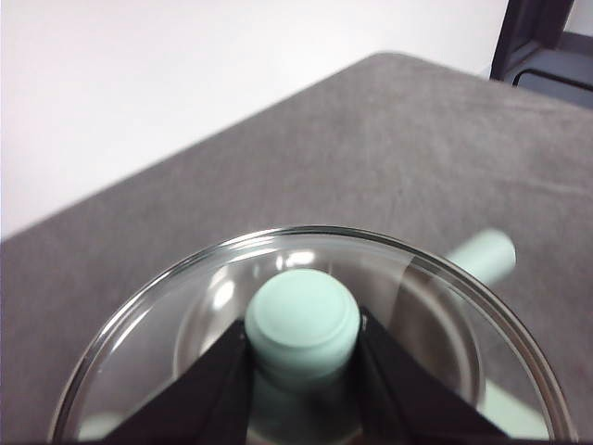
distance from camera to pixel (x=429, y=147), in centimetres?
60.5 centimetres

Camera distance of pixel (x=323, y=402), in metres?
0.110 metres

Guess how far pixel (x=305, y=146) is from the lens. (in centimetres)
61.5 centimetres

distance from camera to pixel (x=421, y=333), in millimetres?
173 millimetres

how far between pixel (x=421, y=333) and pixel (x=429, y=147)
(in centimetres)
47.7 centimetres

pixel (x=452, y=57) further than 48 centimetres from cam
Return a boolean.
True

